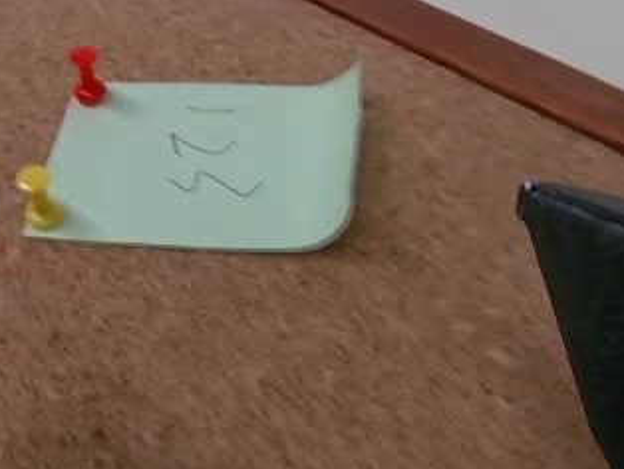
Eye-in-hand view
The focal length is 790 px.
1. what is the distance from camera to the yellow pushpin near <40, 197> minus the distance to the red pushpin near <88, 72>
-0.025 m
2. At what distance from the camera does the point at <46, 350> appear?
0.136 m
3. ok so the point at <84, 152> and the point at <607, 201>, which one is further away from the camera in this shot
The point at <84, 152>
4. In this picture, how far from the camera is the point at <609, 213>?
0.091 m
